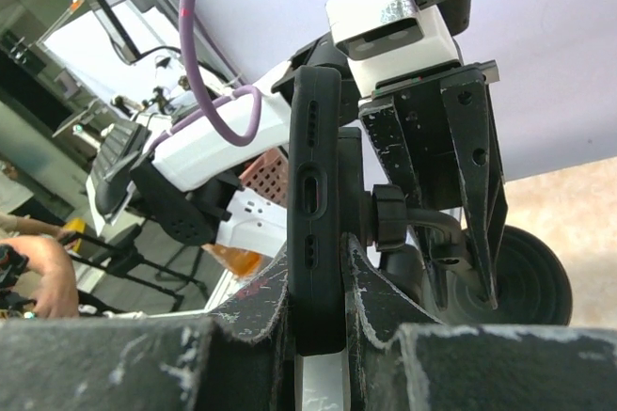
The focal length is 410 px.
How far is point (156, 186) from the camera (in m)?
0.438
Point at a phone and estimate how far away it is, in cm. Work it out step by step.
Pixel: (311, 227)
Edge pixels: (287, 211), (339, 210)
Size in the image = sqrt((339 - 287)**2 + (211 - 210)**2) = 52 px
True size ~ 1.3 cm
Distance from the camera = focal length * true size / size in the image = 410 * 1.3 / 52 = 10.2 cm
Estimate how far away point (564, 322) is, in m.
0.241
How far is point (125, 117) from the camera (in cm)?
270.0
